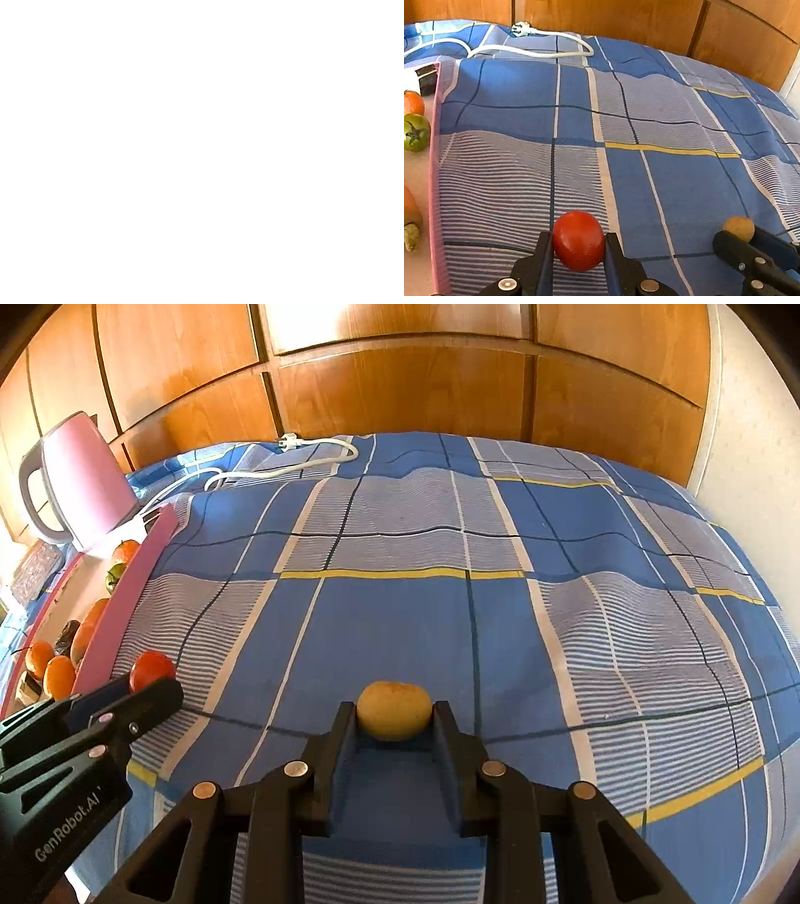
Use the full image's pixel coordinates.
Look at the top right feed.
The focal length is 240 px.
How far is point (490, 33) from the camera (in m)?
0.341
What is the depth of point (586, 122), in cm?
22.8
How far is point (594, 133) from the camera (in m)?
0.219
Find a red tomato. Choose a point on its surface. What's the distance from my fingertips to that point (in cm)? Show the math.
Where the fingertips would meet: at (575, 237), depth ~ 13.1 cm
Red tomato: at (578, 241), depth ~ 10.8 cm
Ahead = object depth - fingertip depth = 10.8 - 13.1 = -2.3 cm
Right of the fingertips ~ 0.1 cm
Down from the fingertips ~ -0.5 cm
Distance = sqrt(ahead**2 + right**2 + down**2) = sqrt((-2.3)**2 + 0.1**2 + (-0.5)**2) = 2.4 cm
